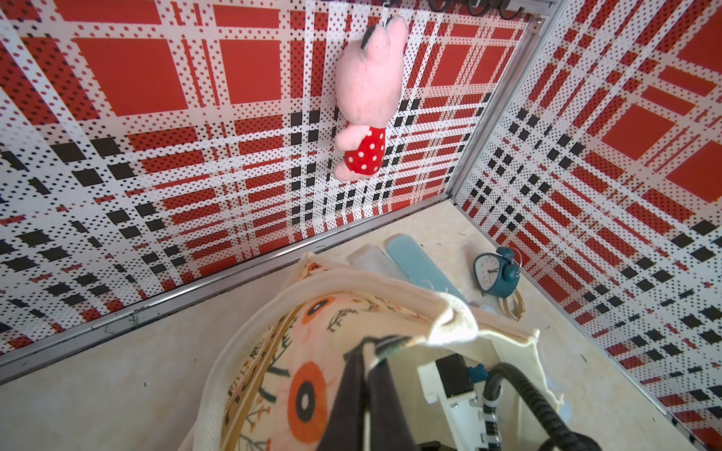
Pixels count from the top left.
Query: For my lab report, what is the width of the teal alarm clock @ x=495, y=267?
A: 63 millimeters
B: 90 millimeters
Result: B
